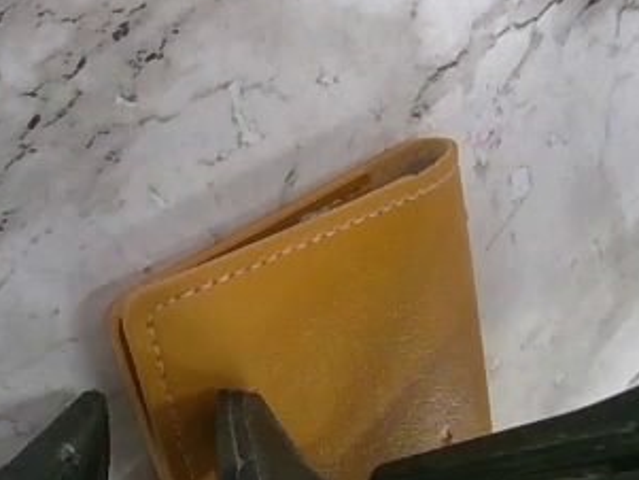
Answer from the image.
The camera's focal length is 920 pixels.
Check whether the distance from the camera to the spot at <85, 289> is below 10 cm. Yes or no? no
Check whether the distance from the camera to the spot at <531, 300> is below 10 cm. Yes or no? no
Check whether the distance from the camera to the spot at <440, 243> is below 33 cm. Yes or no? yes
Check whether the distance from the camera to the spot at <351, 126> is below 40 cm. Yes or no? yes
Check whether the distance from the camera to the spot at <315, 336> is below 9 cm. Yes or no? no
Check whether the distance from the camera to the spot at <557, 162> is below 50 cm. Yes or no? yes
